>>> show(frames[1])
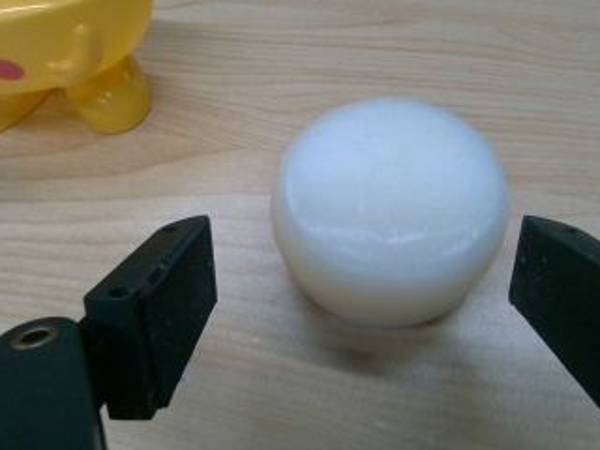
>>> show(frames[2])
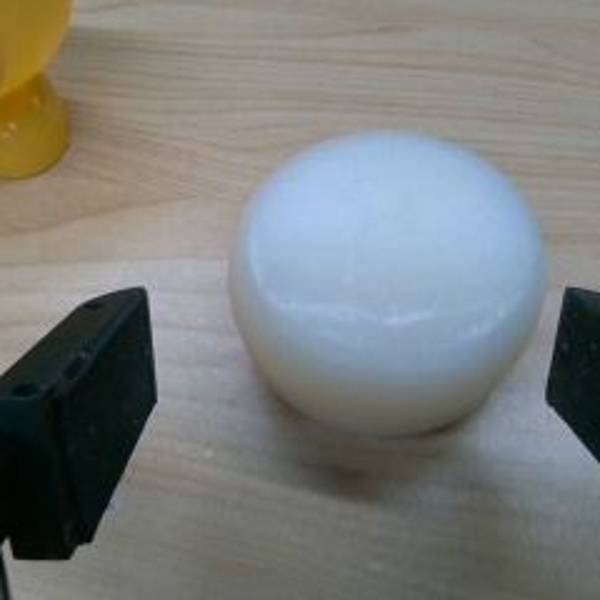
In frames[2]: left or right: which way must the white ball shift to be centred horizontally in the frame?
left
